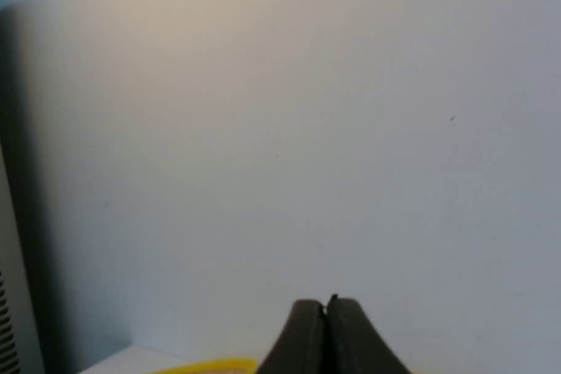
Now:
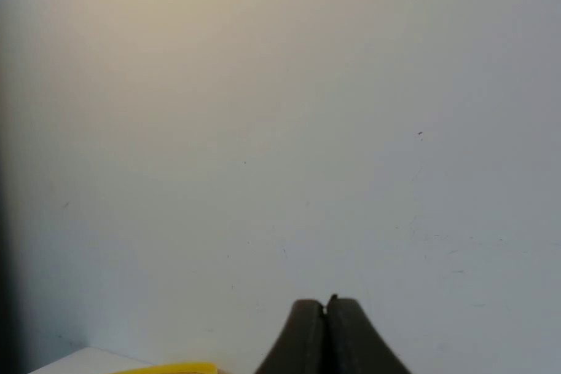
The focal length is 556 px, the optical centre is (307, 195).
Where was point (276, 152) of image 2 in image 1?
[309, 150]
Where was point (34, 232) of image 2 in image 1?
[76, 234]
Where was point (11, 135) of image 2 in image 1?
[50, 140]
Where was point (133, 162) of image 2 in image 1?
[168, 164]
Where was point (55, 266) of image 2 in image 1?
[97, 267]
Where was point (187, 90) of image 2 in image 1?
[218, 91]
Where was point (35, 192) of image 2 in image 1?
[75, 195]
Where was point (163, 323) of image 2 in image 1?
[204, 321]
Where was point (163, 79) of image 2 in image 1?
[194, 80]
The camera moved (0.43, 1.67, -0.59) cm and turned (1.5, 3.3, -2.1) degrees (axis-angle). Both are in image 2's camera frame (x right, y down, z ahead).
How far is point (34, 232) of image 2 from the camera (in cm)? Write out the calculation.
Match in image 1: (76, 234)
Lens distortion: small
Corrected for the turn = (76, 234) rotated by (-1.5, -3.3, 2.1) degrees = (35, 241)
Disparity in y = 241 - 232 = 9 px, too small to triangulate
Depth ≈ 108.4 cm
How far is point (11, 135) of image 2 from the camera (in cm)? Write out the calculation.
Match in image 1: (50, 140)
Lens distortion: small
Corrected for the turn = (50, 140) rotated by (-1.5, -3.3, 2.1) degrees = (13, 143)
Disparity in y = 143 - 135 = 8 px, too small to triangulate
Depth ≈ 105.2 cm
